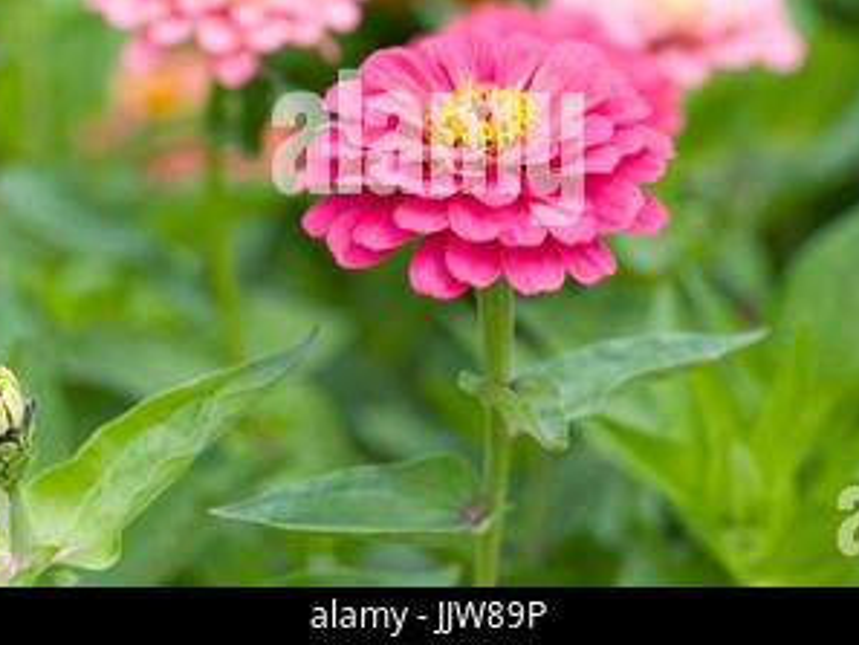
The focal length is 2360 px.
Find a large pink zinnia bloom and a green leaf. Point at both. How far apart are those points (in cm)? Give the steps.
Large pink zinnia bloom: at (484, 163), depth ≈ 46.5 cm
Green leaf: at (140, 461), depth ≈ 47.7 cm
Gap in the image plane ≈ 9.2 cm
Depth gap = 47.7 − 46.5 = 1.2 cm
Distance = √(gap in the image plane² + depth gap²) = √(9.2² + 1.2²) = 9.3 cm
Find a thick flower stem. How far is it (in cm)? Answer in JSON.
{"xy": [496, 426], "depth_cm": 49.1}
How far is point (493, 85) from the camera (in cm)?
48.9
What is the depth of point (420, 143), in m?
0.47
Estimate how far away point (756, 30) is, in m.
0.67
